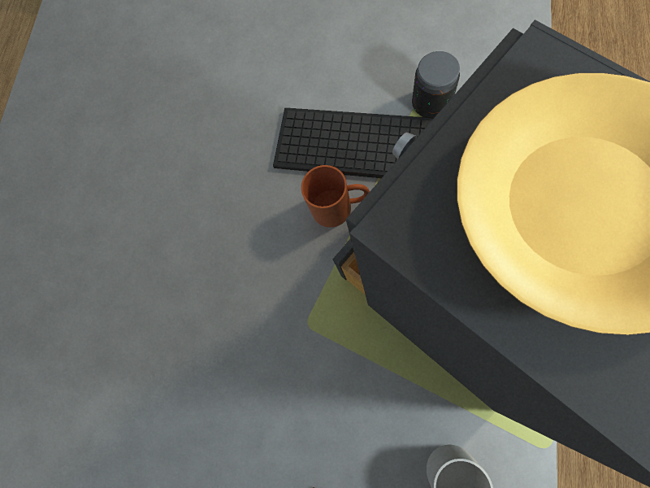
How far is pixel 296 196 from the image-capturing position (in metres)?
0.811

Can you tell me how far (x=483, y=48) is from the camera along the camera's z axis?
0.842m

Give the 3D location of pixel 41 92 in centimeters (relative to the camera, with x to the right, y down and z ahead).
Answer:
(-64.9, -34.8, 95.9)

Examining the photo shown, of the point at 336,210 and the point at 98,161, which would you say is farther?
the point at 98,161

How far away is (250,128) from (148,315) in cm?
42.1

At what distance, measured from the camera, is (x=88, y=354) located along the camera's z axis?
2.571 ft

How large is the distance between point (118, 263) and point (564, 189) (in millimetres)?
787

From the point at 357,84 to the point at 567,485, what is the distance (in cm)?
131.4

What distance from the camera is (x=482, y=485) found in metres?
0.611

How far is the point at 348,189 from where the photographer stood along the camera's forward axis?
704mm

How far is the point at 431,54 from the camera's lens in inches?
28.88

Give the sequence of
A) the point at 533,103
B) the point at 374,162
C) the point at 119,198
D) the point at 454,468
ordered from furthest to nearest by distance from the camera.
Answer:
the point at 119,198 → the point at 374,162 → the point at 454,468 → the point at 533,103

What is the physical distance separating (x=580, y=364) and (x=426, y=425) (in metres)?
0.469

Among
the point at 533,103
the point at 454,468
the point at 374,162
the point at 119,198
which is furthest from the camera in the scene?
the point at 119,198

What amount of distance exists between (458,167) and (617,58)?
1767mm

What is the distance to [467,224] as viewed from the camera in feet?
0.897

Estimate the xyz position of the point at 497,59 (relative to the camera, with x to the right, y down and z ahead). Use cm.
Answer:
(13.8, -14.7, 33.5)

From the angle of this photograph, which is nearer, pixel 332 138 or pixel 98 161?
pixel 332 138

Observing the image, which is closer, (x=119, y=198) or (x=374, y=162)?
(x=374, y=162)

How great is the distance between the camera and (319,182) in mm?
758

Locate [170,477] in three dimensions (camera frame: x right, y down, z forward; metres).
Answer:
(-0.262, 0.396, 0.709)

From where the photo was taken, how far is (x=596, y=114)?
294 millimetres

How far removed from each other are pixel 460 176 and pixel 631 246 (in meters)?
0.120
